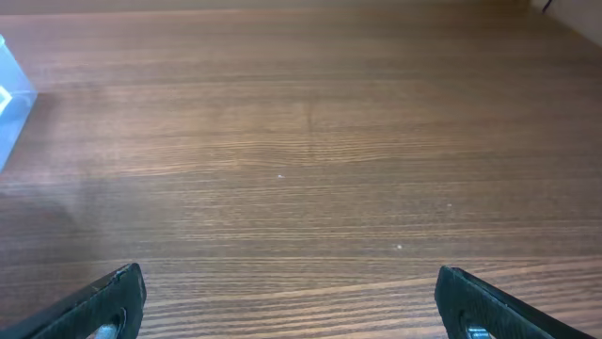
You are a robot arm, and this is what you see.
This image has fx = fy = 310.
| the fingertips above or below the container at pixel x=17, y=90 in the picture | below |
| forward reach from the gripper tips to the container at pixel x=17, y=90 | 10.6 inches |
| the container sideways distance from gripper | 12.4 inches left |
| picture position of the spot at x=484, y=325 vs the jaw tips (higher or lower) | lower |
